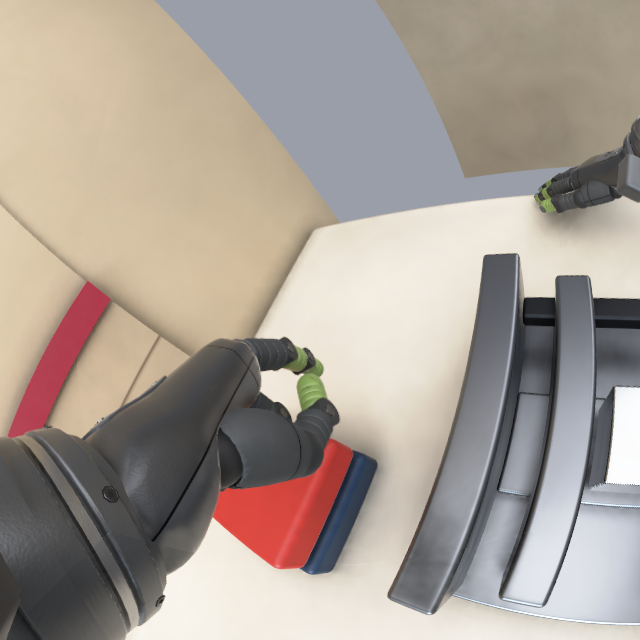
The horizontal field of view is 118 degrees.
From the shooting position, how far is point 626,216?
0.244 metres

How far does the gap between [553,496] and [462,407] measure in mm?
78

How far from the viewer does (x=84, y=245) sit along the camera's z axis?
1.056 feet

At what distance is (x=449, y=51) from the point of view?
1.167 meters

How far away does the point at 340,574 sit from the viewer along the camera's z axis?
0.231m

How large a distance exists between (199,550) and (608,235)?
2.206 ft

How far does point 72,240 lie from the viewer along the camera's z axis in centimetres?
30.8

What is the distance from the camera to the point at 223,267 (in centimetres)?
49.4

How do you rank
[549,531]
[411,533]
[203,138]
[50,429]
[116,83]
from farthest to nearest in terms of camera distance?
[203,138]
[116,83]
[411,533]
[549,531]
[50,429]

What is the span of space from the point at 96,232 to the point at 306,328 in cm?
33.8

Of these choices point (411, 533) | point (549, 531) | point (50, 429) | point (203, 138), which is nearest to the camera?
point (50, 429)

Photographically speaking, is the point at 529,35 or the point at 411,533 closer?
the point at 411,533

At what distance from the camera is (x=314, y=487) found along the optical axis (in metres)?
0.221

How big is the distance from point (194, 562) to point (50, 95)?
2.268 ft

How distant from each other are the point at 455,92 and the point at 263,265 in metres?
1.750

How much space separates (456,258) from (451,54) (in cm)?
170.3

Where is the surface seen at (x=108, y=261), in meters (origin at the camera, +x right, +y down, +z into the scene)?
(-0.287, -0.079, 0.350)

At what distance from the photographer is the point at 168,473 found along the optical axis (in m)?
0.064

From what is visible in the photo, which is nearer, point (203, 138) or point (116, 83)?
point (116, 83)

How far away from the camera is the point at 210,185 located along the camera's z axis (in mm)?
464

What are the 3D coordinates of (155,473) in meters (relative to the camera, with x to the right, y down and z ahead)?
(-0.040, 0.037, 0.061)

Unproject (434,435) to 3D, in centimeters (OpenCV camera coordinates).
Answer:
(11.0, 11.1, 27.2)

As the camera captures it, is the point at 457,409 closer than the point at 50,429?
No
